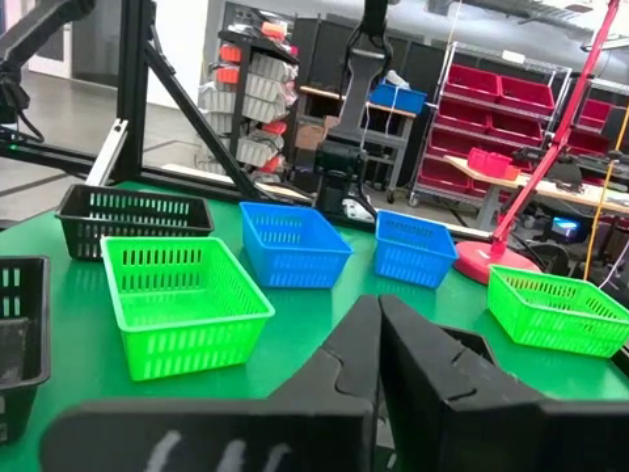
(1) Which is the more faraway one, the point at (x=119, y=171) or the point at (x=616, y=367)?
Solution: That would be the point at (x=119, y=171).
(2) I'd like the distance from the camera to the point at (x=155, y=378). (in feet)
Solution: Its depth is about 1.0 feet.
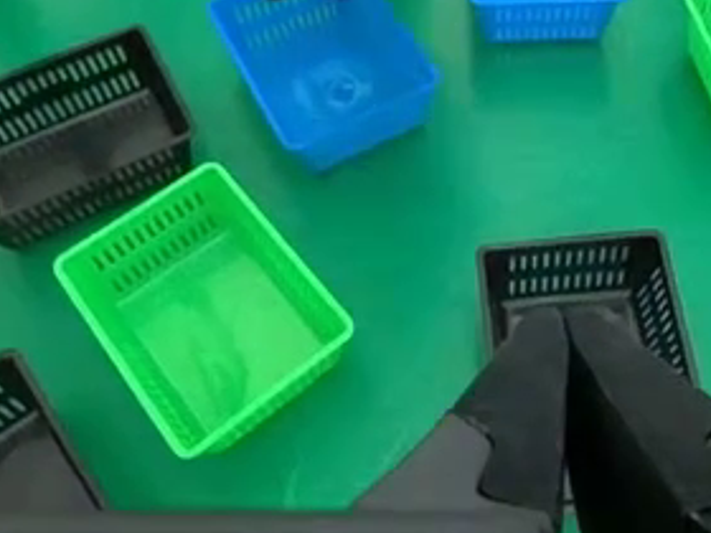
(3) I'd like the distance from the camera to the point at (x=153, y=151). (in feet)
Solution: Its depth is about 1.8 feet.
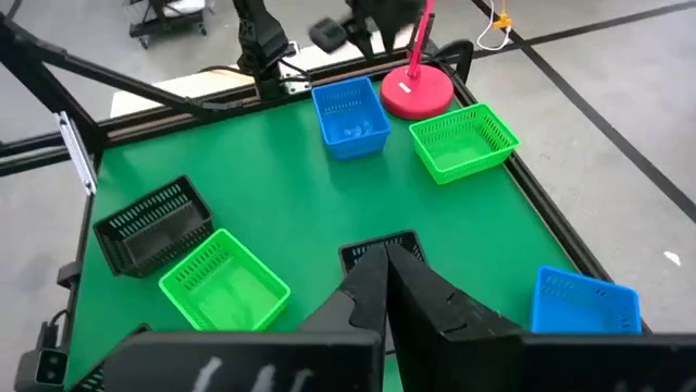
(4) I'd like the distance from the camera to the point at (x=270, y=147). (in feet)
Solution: Its depth is about 2.2 feet.
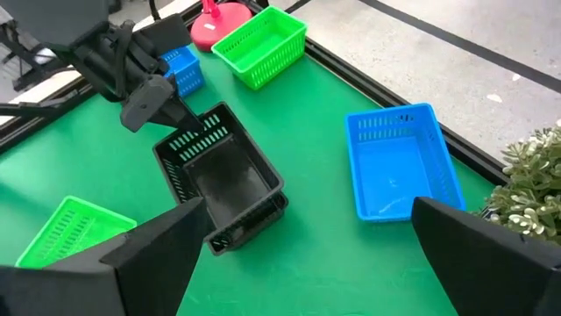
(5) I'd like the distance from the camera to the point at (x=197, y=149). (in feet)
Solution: Its depth is about 1.5 feet.
